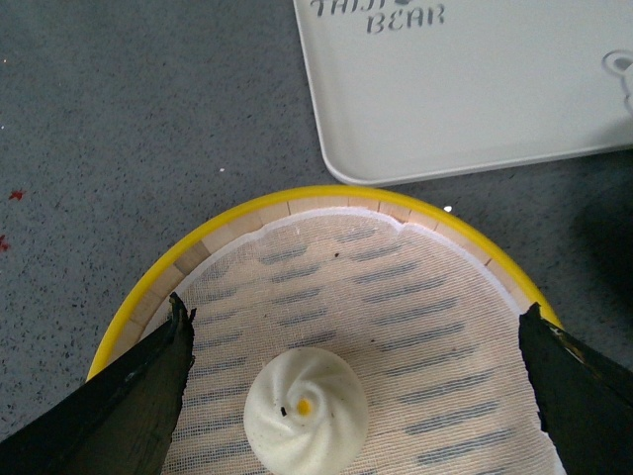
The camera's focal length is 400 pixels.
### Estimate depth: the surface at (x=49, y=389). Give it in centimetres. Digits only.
23.5

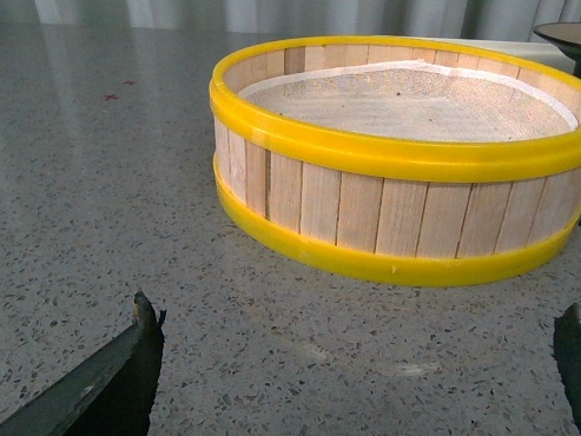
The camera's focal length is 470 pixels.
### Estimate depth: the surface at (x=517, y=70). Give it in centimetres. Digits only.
31.8

